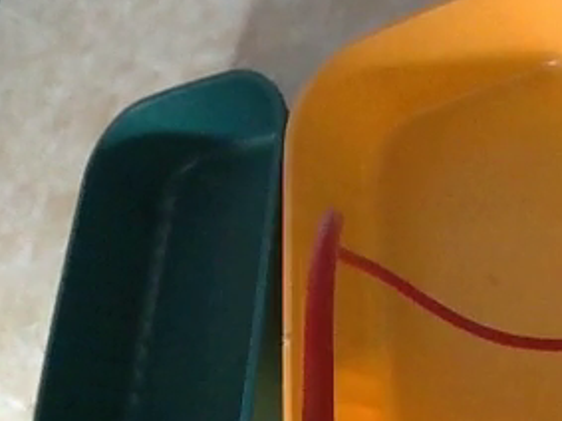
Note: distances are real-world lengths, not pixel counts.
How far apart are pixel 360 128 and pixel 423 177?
0.146 ft

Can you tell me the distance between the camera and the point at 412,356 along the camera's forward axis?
0.39 m

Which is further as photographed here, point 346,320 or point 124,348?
point 124,348

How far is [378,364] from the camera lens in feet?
1.29

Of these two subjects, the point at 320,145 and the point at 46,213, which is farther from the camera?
the point at 46,213

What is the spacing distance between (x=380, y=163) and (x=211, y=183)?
0.13 m

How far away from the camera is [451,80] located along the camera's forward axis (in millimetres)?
415

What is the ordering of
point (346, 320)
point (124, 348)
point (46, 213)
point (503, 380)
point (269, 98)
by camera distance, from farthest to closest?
point (46, 213), point (124, 348), point (269, 98), point (346, 320), point (503, 380)

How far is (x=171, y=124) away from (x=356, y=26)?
13.4 cm

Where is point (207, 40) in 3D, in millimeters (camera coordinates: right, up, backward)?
(-55, 127, -591)

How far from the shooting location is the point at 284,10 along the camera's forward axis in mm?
548

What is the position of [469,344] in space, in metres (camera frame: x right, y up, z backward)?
(0.091, -0.065, -0.373)

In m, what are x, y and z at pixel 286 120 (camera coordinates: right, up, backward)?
(0.003, 0.048, -0.417)

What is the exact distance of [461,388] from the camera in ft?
1.21

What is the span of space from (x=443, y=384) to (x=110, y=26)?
1.484 ft

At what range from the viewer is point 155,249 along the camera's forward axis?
53.0 cm

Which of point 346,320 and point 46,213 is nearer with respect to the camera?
point 346,320

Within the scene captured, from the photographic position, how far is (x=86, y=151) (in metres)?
0.64

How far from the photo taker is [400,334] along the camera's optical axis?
1.303ft

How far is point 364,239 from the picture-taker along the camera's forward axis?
424 millimetres

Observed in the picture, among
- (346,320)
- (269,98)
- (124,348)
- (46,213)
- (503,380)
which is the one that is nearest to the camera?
(503,380)

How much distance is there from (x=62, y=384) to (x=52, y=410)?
0.02 m

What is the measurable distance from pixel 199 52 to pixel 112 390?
25.6 cm
